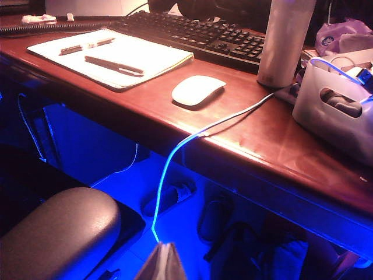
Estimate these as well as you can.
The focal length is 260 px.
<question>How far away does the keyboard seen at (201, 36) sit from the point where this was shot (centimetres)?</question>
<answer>63.6</answer>
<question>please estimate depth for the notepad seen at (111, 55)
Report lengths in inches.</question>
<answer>21.9</answer>
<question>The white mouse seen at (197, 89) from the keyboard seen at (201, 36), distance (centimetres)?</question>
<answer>25.8</answer>
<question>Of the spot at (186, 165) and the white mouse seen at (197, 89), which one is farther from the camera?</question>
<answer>white mouse seen at (197, 89)</answer>
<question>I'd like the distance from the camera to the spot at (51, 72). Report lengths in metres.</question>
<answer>0.489</answer>
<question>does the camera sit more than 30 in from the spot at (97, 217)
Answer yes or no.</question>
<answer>No</answer>
